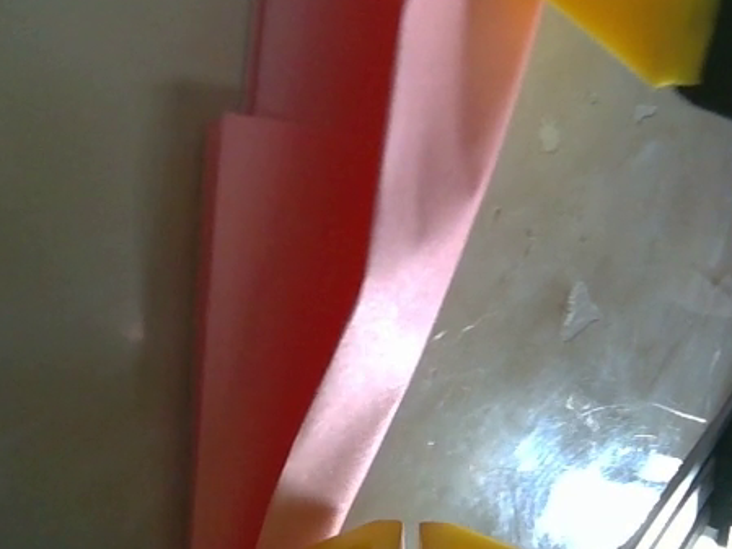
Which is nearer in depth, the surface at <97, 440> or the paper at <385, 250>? the surface at <97, 440>
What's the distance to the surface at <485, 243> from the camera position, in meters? 0.11 m
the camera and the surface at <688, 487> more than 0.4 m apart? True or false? false
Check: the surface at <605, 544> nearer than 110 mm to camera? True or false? false
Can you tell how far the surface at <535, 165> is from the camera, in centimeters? 12 cm
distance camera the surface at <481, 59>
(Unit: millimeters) 95 mm
